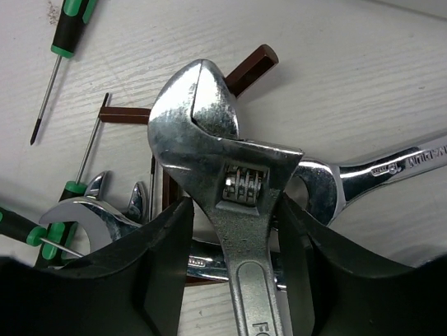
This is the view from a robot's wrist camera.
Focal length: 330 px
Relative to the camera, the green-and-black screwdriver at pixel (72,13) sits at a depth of 0.153 m.
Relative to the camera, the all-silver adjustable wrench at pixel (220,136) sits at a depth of 0.133 m.
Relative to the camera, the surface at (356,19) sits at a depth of 0.152 m.
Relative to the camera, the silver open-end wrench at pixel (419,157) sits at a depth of 0.153 m.
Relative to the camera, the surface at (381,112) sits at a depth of 0.156 m.
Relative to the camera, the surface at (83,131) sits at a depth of 0.169 m.
